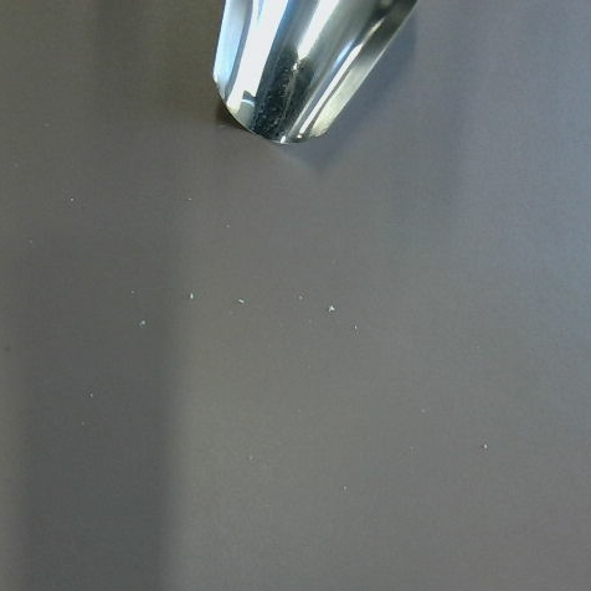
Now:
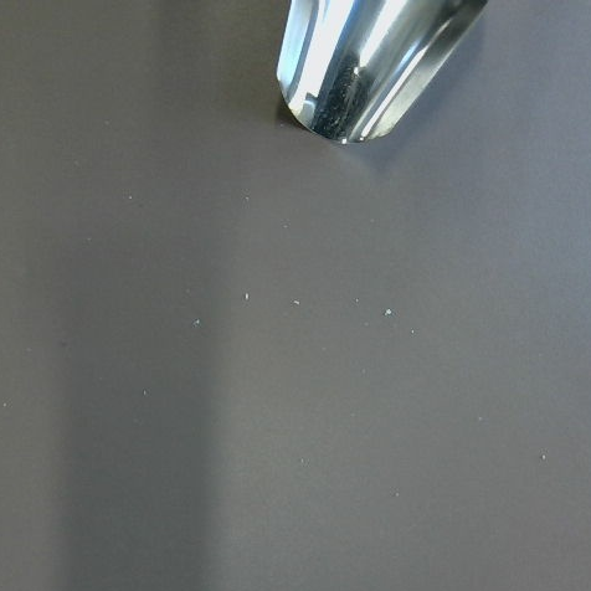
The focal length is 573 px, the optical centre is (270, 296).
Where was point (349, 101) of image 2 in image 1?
[287, 101]
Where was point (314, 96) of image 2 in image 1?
[252, 95]
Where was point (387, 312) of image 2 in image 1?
[331, 308]
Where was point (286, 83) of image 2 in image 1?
[223, 83]
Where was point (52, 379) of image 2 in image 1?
out of view
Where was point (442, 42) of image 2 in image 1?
[375, 42]
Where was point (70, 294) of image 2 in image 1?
[12, 298]
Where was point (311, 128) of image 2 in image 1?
[250, 128]
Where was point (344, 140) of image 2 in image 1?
[283, 140]
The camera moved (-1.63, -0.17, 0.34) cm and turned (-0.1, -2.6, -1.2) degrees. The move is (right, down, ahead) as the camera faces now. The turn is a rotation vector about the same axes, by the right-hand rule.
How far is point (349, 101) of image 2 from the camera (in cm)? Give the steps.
Match in image 1: (287, 101)
Lens distortion: small
Corrected for the turn = (287, 101) rotated by (0.1, 2.6, 1.2) degrees = (317, 100)
Shift in x = 317 - 349 = -32 px
Pixels from centre = 317 - 270 = 47 px
Depth = (focal length × move right - pixels from centre × move ahead) / shift = (573 × (-1.63) - 47 × 0.34) / (-32) = (-933.99 - 15.98) / (-32) = -949.97 / (-32) = 29.7 cm
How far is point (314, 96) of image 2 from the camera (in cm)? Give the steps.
Match in image 1: (252, 95)
Lens distortion: small
Corrected for the turn = (252, 95) rotated by (0.1, 2.6, 1.2) degrees = (282, 94)
Shift in x = 282 - 314 = -32 px
Pixels from centre = 282 - 270 = 12 px
Depth = (focal length × move right - pixels from centre × move ahead) / shift = (573 × (-1.63) - 12 × 0.34) / (-32) = (-933.99 - 4.08) / (-32) = -938.07 / (-32) = 29.3 cm
